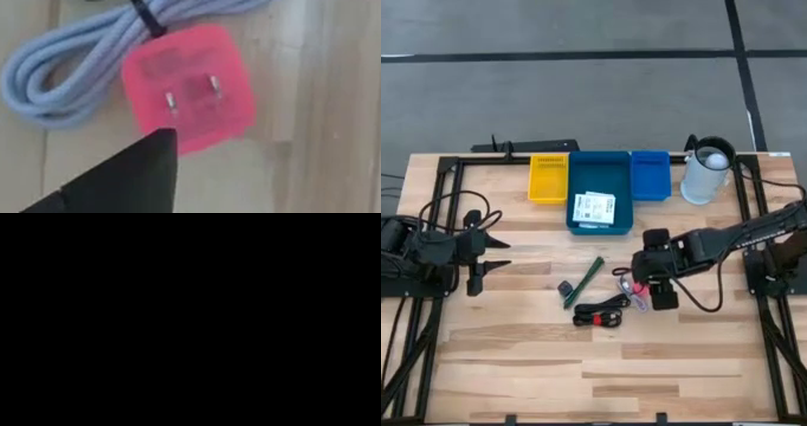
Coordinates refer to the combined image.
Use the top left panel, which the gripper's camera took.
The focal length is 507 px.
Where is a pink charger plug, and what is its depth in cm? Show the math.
Location: (185, 93)
Edges: (169, 33), (209, 146)
Size in the image = sqrt((209 - 169)^2 + (146 - 33)^2) = 120 px
Physical size ≈ 3.4 cm
Depth = focal length * physical size / size in the image = 507 * 3.4 / 120 = 14.4 cm
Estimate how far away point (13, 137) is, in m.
0.173
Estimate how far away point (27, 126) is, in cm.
17.4
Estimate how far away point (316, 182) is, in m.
0.191
